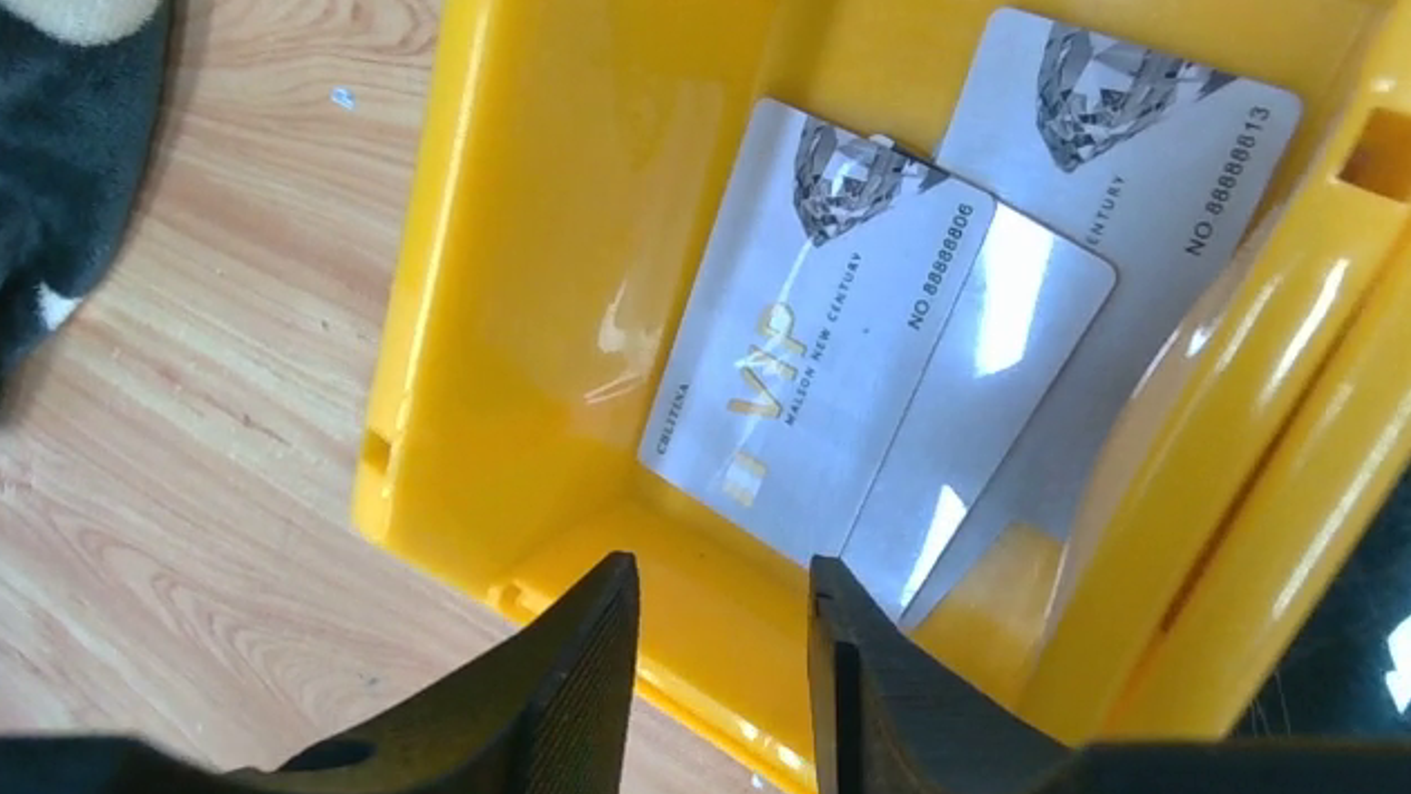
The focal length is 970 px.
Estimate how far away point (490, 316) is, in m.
0.157
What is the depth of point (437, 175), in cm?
13.8
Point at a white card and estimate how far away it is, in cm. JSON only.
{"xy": [846, 231], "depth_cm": 18.8}
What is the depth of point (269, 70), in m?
0.257
